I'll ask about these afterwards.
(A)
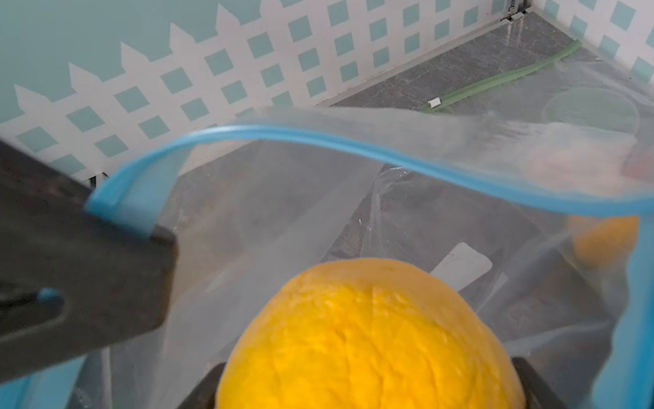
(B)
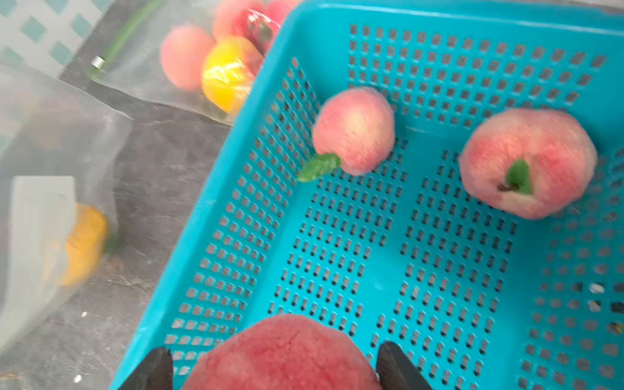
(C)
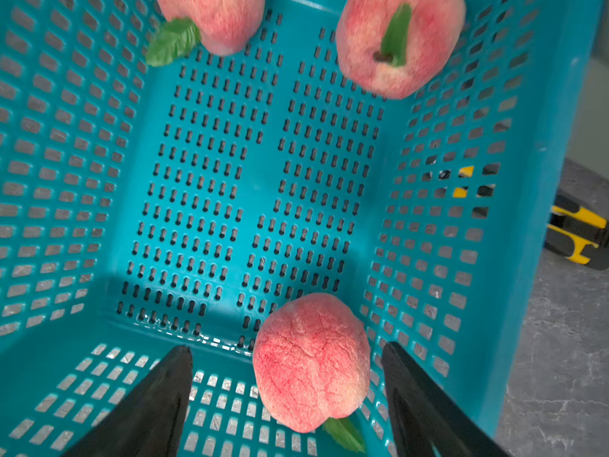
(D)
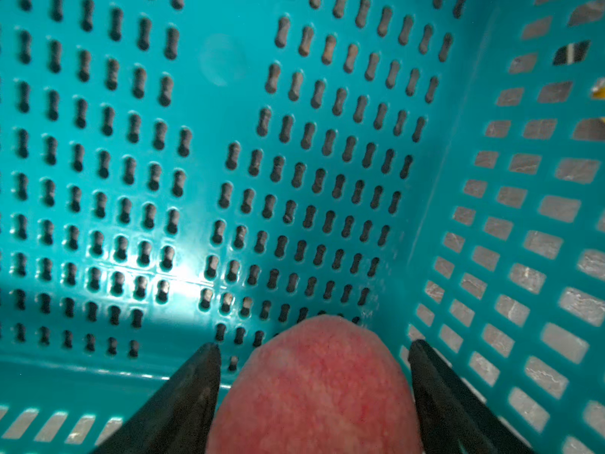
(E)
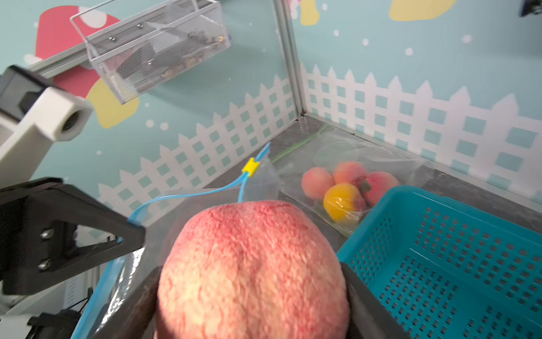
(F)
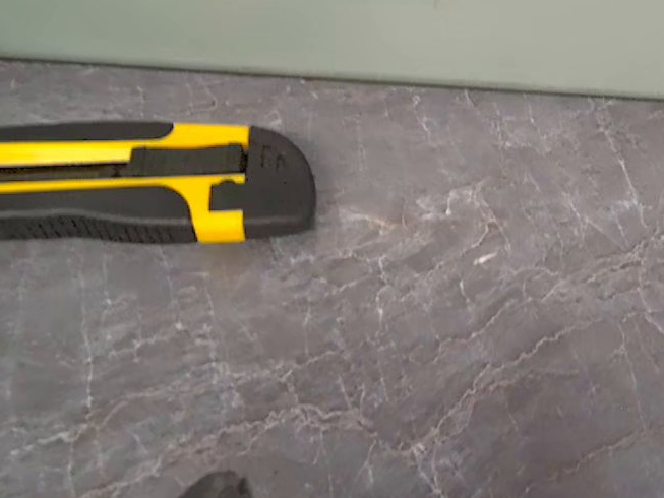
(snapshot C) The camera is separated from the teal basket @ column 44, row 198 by 0.136 meters.
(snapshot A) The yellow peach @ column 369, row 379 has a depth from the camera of 0.079 meters.
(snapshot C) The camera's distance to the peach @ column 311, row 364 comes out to 0.146 meters.
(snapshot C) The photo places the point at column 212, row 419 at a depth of 0.158 meters.
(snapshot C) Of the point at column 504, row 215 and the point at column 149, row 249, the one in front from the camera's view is the point at column 504, row 215.
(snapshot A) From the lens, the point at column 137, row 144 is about 0.569 meters away.
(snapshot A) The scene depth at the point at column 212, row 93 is 0.553 meters.
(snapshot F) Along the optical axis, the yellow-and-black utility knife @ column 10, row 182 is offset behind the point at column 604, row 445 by 0.041 meters.
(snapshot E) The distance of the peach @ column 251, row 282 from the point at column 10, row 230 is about 0.179 meters.
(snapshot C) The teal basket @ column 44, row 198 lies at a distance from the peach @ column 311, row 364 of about 0.177 meters.
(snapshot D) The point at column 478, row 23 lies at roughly 0.097 meters from the camera.
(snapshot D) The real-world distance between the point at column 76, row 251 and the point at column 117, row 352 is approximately 0.047 meters.
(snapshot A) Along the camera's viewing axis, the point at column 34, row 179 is 0.067 meters out.
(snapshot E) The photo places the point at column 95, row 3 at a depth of 0.405 meters.
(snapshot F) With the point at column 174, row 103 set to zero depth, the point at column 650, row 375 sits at -0.066 meters.
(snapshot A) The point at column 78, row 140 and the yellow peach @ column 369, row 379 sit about 0.572 meters from each other.
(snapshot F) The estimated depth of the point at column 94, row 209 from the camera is 0.236 meters.
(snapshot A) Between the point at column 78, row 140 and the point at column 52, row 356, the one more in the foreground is the point at column 52, row 356.
